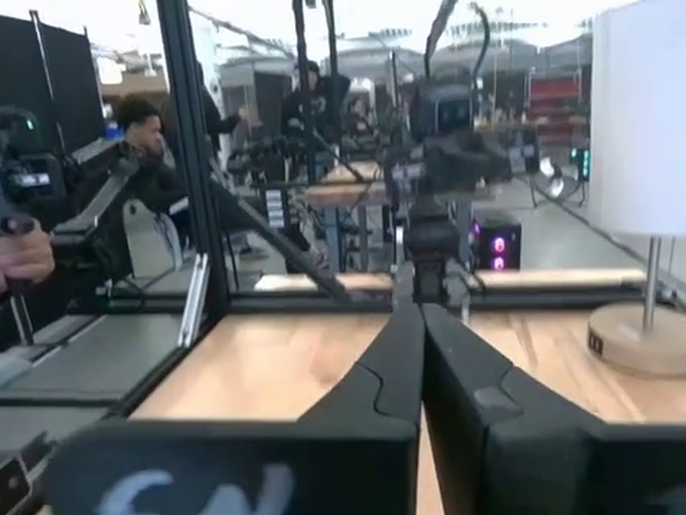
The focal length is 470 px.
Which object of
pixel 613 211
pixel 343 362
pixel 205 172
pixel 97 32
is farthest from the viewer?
pixel 97 32

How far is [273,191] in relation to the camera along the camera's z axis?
2.189 metres

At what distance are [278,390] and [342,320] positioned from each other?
20.3 centimetres

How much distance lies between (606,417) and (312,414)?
20.30 inches

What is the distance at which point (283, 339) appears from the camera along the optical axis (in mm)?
710

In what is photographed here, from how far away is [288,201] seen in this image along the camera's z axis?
218.0 centimetres

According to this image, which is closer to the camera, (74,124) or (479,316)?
(479,316)

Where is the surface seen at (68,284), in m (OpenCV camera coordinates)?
(-0.476, 0.047, 0.841)

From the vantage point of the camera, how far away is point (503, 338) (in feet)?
2.138

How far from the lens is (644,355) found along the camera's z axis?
0.531 meters

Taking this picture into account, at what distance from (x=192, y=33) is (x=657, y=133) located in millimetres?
628

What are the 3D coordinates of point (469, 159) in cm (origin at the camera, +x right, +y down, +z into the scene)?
(13.4, -10.4, 48.6)

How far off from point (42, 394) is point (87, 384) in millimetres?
181

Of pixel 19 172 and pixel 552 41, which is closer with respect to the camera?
pixel 19 172

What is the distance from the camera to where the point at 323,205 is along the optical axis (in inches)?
80.21

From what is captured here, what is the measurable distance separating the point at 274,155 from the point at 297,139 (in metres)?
0.221

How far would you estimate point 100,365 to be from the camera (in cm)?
232.5

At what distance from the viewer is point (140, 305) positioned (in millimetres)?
852

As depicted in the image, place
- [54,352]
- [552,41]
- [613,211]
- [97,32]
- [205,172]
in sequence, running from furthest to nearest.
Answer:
[552,41]
[97,32]
[54,352]
[205,172]
[613,211]

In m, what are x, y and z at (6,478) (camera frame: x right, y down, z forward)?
(-0.284, 0.187, 0.413)

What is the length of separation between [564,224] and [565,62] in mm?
1421

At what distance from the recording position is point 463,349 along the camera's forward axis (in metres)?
0.079

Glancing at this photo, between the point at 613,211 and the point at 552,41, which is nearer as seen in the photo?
the point at 613,211
